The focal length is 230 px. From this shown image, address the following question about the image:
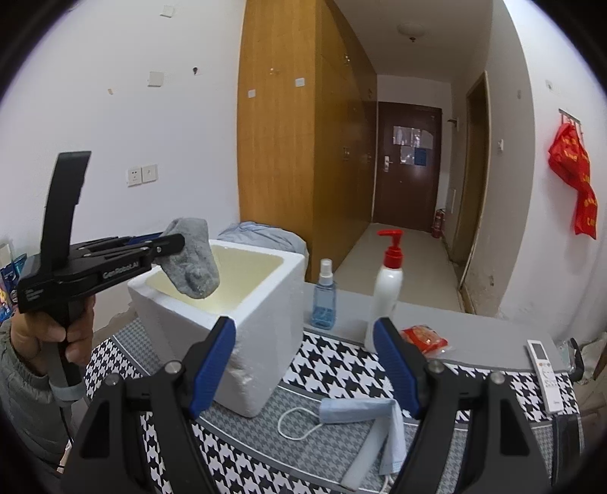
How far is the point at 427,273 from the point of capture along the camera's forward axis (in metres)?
2.148

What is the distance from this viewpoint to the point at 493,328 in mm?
362

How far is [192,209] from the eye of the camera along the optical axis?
1.263 meters

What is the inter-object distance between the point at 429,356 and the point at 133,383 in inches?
15.42

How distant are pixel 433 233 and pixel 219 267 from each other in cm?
357.9

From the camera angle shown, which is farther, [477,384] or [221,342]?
[221,342]

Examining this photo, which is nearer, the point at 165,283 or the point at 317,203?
the point at 165,283

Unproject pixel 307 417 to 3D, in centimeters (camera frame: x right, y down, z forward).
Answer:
(0.5, 20.3, 24.8)

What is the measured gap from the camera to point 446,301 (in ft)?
5.590

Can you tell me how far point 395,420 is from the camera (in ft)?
0.625

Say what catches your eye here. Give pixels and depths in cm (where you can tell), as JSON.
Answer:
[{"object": "red snack packet", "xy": [424, 337], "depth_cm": 34.3}, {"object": "white remote control", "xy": [546, 365]}, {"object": "grey counter", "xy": [489, 334], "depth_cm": 34.7}, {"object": "small blue spray bottle", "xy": [324, 296], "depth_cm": 39.0}]

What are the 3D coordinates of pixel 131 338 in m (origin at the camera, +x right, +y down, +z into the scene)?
(-0.339, 0.157, 0.343)

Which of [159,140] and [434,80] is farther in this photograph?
[434,80]

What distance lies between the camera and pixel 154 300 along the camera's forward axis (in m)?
0.204

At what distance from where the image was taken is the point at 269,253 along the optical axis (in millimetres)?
322

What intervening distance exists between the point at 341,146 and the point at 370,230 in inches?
74.03

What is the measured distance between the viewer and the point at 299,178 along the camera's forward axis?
1.378m

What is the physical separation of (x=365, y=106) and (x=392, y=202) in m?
1.661
